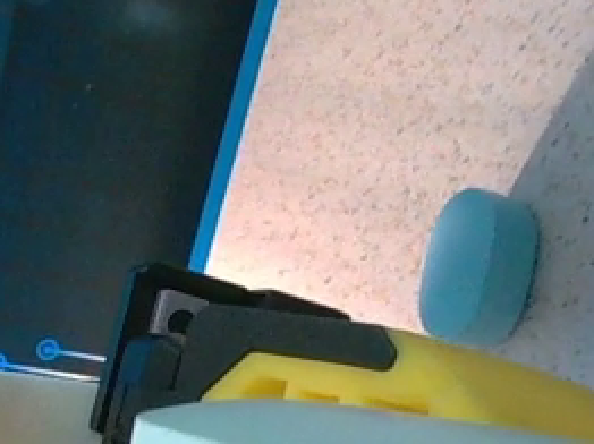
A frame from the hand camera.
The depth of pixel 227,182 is 688mm.
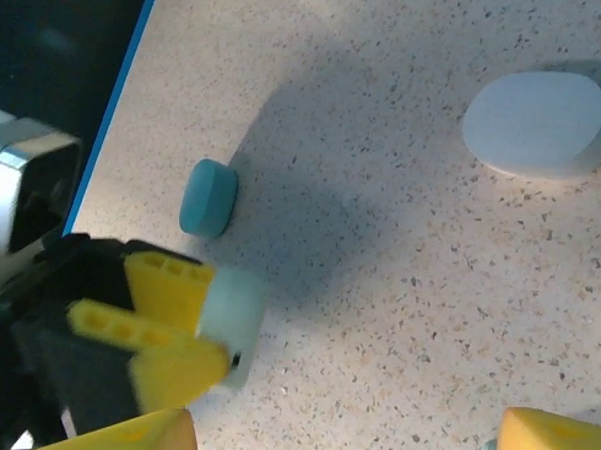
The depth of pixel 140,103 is 578mm.
